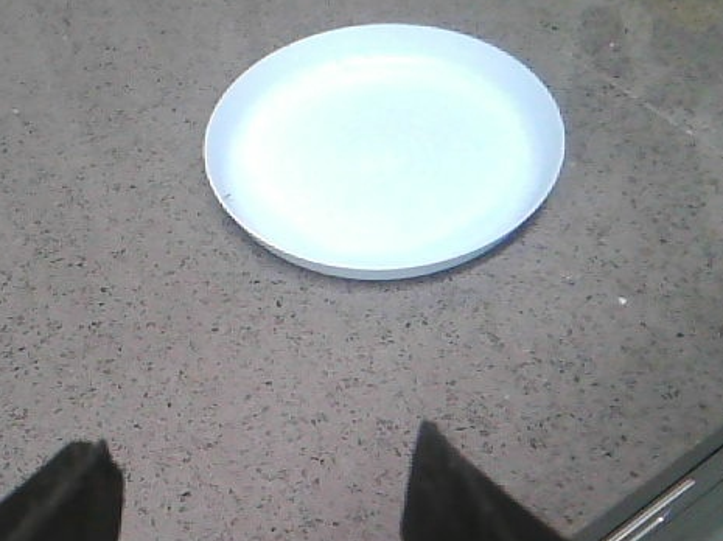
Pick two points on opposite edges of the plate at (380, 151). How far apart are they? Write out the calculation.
Real span ≈ 18.1 cm
Opposite edges: (204, 152), (563, 152)
Span in the image = 563 - 204 = 359 px
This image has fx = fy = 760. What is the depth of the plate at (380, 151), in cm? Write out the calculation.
Distance = focal length × real span / span in the image = 760 × 18.1 / 359 = 38.3 cm
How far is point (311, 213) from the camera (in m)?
0.39
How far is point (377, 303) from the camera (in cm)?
35.7
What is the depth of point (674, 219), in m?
0.37
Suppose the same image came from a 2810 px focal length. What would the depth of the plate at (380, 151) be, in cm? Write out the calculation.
Distance = focal length × real span / span in the image = 2810 × 18.1 / 359 = 141.7 cm
